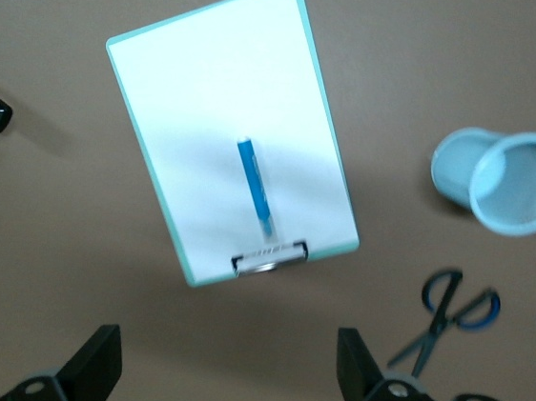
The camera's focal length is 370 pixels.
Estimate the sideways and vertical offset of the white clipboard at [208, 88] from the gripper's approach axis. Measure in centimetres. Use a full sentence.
The gripper should go 4.1 centimetres to the left and 15.8 centimetres up.
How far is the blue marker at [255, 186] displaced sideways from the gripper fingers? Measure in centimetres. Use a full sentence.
The sideways correction needed to align the end effector with the blue marker at [255, 186] is 1.1 centimetres to the right.
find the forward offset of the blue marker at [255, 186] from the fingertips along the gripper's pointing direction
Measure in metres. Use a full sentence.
Along the gripper's pointing direction, the blue marker at [255, 186] lies ahead of the fingertips by 0.269 metres.
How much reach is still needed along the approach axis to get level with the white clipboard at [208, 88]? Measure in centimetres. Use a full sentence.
Along where the gripper points, the separation between its tips and the white clipboard at [208, 88] is 27.0 centimetres.
